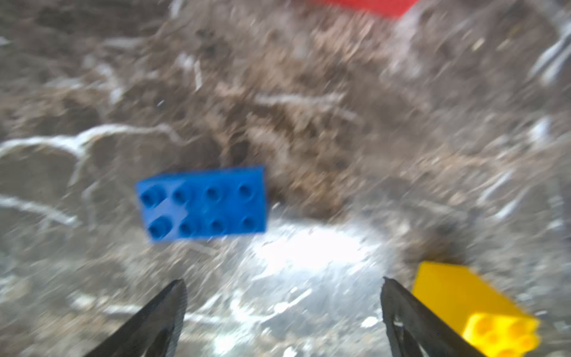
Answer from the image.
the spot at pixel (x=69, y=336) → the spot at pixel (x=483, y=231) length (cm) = 29.3
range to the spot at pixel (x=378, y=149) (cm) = 11.5
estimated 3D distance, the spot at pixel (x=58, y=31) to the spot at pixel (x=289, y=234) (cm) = 16.0
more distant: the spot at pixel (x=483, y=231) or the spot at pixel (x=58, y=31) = spot at pixel (x=483, y=231)
